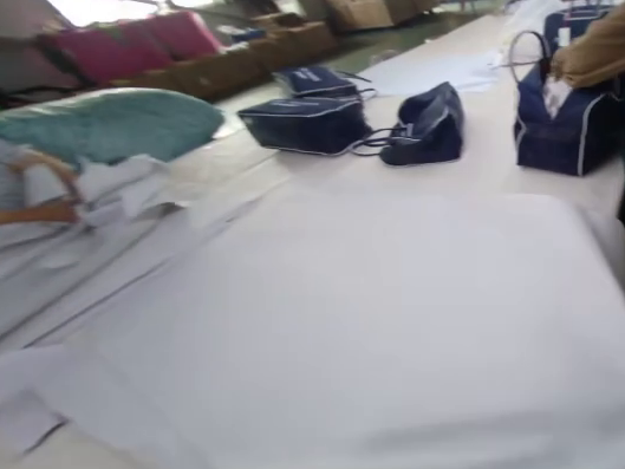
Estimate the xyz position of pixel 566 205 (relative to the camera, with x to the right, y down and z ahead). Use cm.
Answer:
(52.6, -7.6, 67.4)

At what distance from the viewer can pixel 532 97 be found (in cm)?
75.3

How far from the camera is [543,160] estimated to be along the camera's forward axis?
80.1 cm

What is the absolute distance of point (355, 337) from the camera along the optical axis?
0.759 meters

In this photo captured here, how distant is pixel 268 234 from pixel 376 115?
984 millimetres

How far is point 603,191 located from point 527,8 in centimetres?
159.4

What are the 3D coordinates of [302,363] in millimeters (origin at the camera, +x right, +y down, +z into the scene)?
(-6, 320, 801)

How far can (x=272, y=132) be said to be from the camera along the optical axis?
155.3 centimetres

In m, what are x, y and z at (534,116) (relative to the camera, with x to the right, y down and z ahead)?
(0.508, -0.383, 0.759)

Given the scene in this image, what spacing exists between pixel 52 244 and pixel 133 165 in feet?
1.238

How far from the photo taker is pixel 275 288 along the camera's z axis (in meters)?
0.972

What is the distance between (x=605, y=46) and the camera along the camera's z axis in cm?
52.5

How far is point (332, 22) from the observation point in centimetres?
641.2

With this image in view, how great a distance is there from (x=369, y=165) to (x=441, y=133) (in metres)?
0.332

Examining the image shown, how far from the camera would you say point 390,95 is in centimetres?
177.4

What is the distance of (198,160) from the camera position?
1825mm
